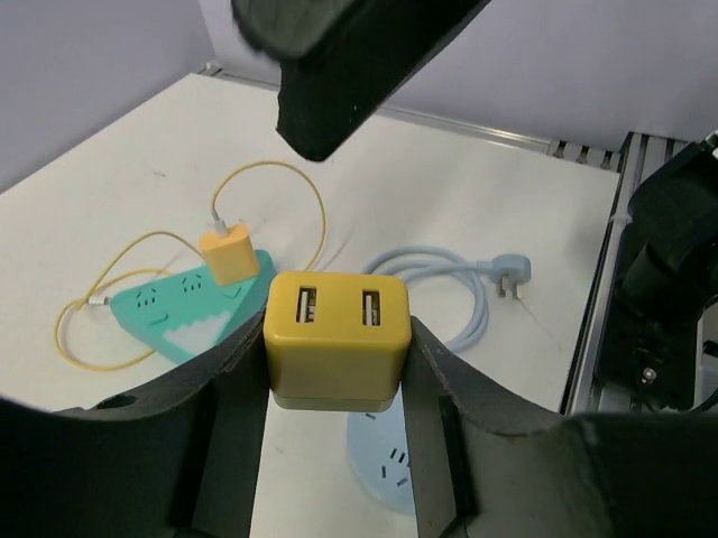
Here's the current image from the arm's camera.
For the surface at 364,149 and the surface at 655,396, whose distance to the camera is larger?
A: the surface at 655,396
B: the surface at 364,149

B

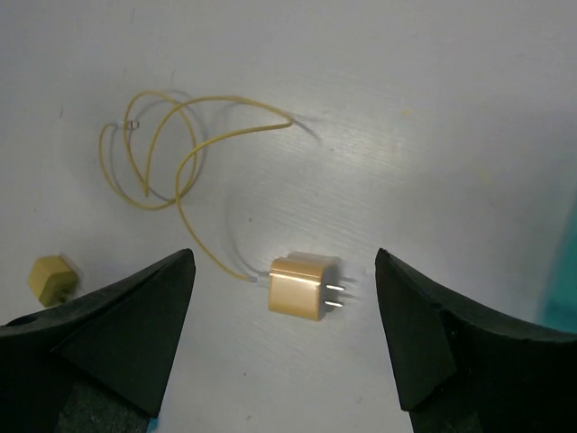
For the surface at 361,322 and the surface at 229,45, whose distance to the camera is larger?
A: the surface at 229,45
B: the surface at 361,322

A

